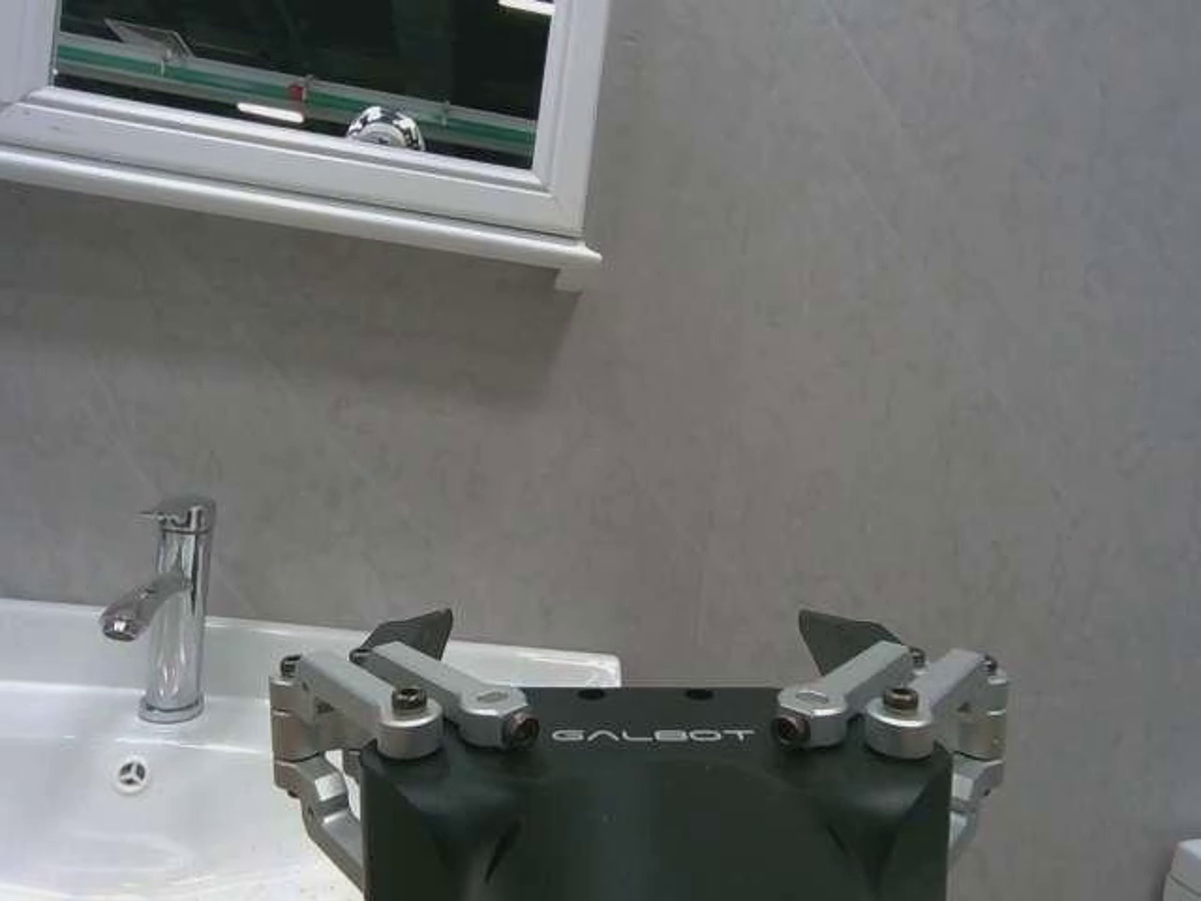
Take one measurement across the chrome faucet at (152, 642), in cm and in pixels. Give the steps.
Real size ≈ 18.8 cm
Edge pixels: (148, 719), (161, 505)
Size in the image = √((161 − 148)² + (719 − 505)²) = 214 px
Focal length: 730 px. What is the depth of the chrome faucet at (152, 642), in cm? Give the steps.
Depth = focal length × real size / size in the image = 730 × 18.8 / 214 = 64.1 cm
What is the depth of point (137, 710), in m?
0.631
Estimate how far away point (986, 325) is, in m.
0.793
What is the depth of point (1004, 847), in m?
0.822
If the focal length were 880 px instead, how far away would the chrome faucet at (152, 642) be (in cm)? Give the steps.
Depth = focal length × real size / size in the image = 880 × 18.8 / 214 = 77.3 cm
